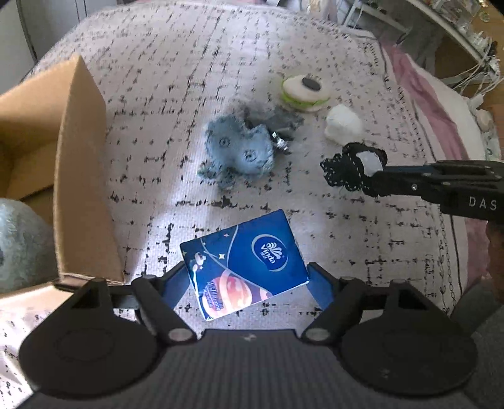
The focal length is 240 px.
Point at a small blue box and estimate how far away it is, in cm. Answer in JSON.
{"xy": [238, 266], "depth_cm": 13.5}
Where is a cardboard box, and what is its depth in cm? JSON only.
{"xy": [67, 195], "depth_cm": 10.1}
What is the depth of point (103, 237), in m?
0.14
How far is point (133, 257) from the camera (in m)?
0.18
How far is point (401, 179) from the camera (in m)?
0.14
